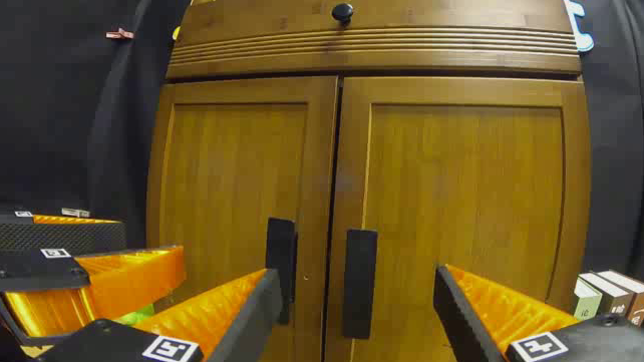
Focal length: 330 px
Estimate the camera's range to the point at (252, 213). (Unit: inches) 15 inches
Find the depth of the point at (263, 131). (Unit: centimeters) 37 centimeters
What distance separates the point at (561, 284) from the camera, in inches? 10 inches
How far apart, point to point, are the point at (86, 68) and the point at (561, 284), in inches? 50 inches
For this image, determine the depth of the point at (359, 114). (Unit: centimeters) 34 centimeters
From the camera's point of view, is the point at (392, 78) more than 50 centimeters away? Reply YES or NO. NO
